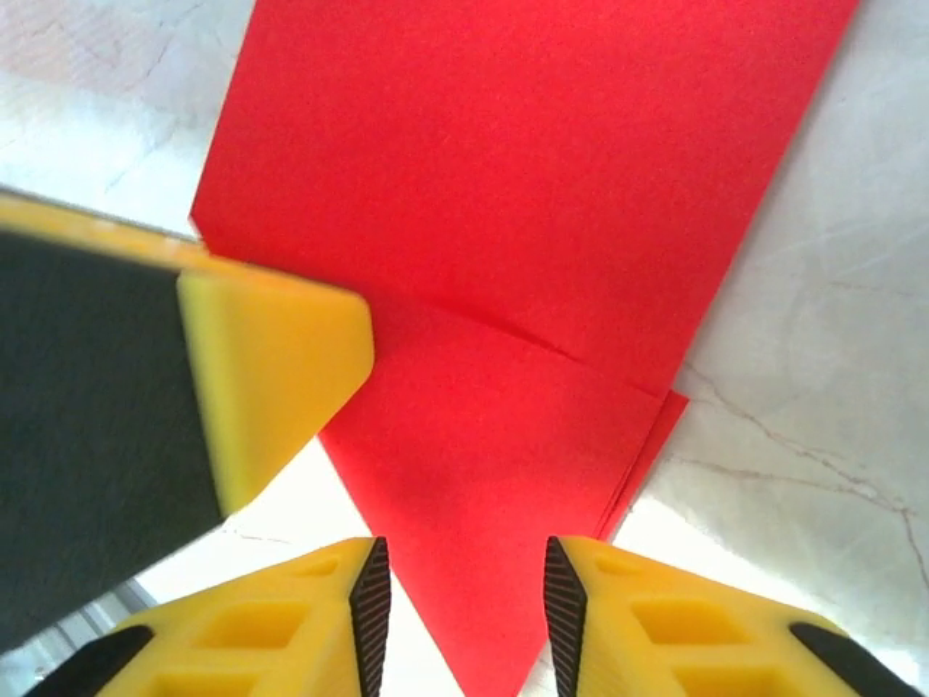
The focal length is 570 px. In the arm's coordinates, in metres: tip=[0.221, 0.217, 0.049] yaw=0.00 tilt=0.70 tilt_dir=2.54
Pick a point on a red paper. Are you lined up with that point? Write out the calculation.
Red paper: at (466, 492)
Going straight down, the gripper lands at: (566, 499)
Error right in the picture ≈ -0.023 m
Error up in the picture ≈ -0.002 m
Picture right, in the arm's axes = (cos(yaw), sin(yaw)) = (cos(0.00), sin(0.00)) = (1.000, 0.000)
Picture up, in the arm's axes = (-sin(yaw), cos(yaw)) = (0.000, 1.000)
Move = error right × picture right + error up × picture up = -0.023 × (1.000, 0.000) + (-0.002) × (0.000, 1.000) = (-0.023, -0.002) m
New position = tip + move = (0.221, 0.217) + (-0.023, -0.002) = (0.198, 0.215) m
Distance to move = √((-0.023)² + (-0.002)²) = 0.023 m
Lined up (within 0.02 m)? 0.023 ≥ 0.02, so no
